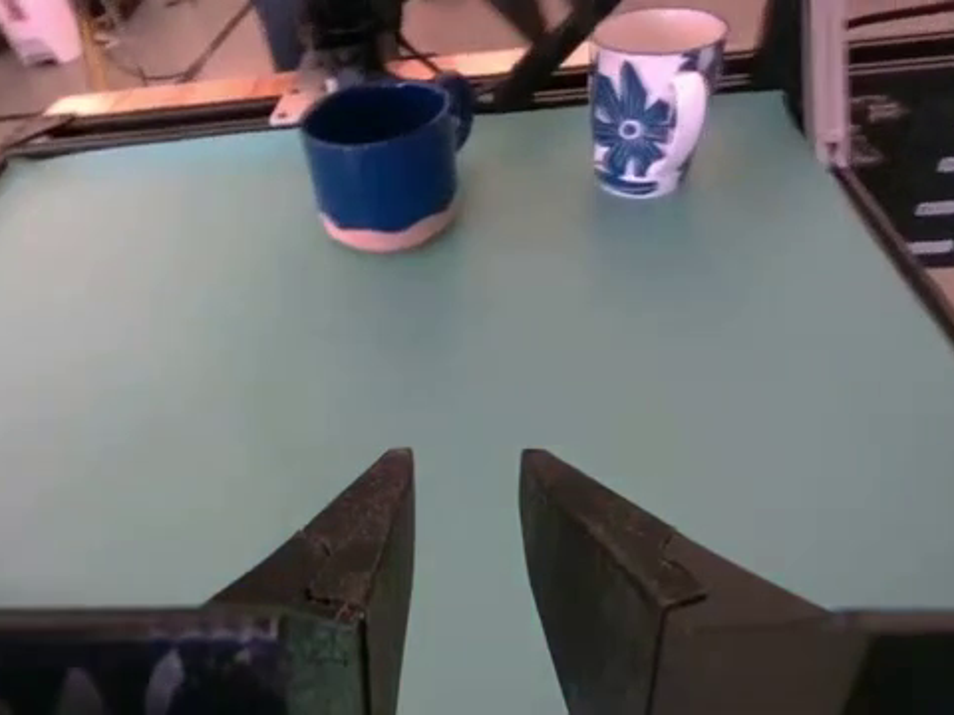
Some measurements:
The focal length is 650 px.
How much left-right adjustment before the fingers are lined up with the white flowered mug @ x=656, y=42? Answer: right: 15.0 centimetres
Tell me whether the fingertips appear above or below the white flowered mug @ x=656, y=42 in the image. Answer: below
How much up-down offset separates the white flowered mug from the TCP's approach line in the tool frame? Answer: up: 11.0 centimetres
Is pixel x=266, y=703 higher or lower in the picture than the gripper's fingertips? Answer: lower
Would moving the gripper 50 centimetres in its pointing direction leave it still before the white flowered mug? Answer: no
